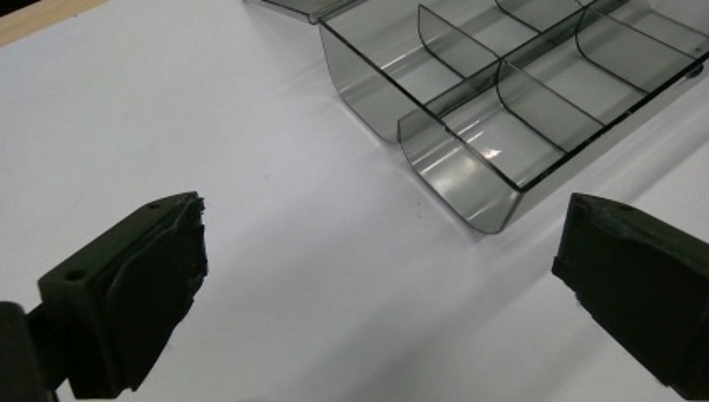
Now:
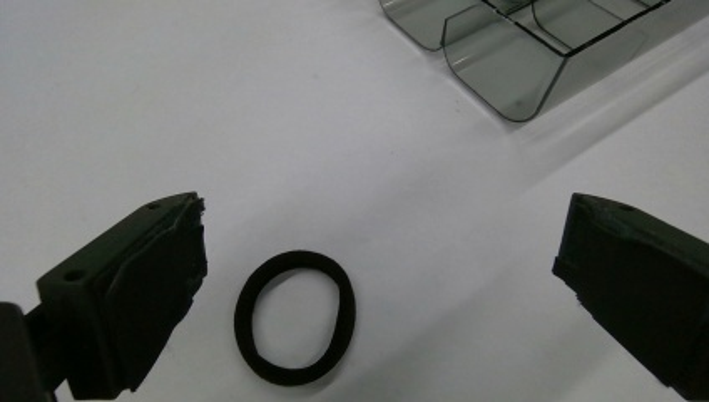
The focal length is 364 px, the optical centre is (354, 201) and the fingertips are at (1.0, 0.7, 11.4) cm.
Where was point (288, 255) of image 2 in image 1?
out of view
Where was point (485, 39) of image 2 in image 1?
[438, 141]
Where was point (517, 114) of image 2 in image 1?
[483, 226]
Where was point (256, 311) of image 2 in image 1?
out of view
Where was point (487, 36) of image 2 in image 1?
[439, 137]
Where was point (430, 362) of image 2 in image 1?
out of view
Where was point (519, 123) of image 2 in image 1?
[486, 234]
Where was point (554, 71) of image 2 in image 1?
[512, 201]
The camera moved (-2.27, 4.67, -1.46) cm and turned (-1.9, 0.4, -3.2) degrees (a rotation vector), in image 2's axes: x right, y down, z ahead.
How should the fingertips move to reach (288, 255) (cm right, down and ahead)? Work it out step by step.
In image 1: out of view, so can't triangulate
Estimated depth ≈ 14.1 cm
Right of the camera = (x − centre x) × depth ÷ focal length = (288 − 354) × 14.1 ÷ 364 = -2.6 cm
Down from the camera = (y − centre y) × depth ÷ focal length = (255 − 201) × 14.1 ÷ 364 = 2.1 cm
From the fingertips = (right, down, depth) − fingertips = (-2.6, 2.1, 14.1) − (1.0, 0.7, 11.4) = (-3.6, 1.4, 2.7) cm
Between the fingers? no
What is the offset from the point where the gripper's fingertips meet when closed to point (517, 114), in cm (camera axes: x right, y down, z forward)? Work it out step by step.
In image 1: (483, 226)
Lens distortion: small
Without the rotation = (483, 226) rotated by (1.9, -0.4, 3.2) degrees = (479, 221)
Disparity in y = 221 − 114 = 107 px
Pixels from centre = 221 − 201 = 20 px
Depth = (focal length × move down − pixels from centre × move ahead) ÷ disparity = (364 × 4.67 − 20 × (-1.46)) ÷ 107 = (1699.88 − (-29.2)) ÷ 107 = 1729.08 ÷ 107 = 16.2 cm
Right of the camera = (x − centre x) × depth ÷ focal length = (517 − 354) × 16.2 ÷ 364 = 7.3 cm
Down from the camera = (y − centre y) × depth ÷ focal length = (114 − 201) × 16.2 ÷ 364 = -3.9 cm
From the fingertips = (right, down, depth) − fingertips = (7.3, -3.9, 16.2) − (1.0, 0.7, 11.4) = (6.3, -4.6, 4.8) cm
Between the fingers? no
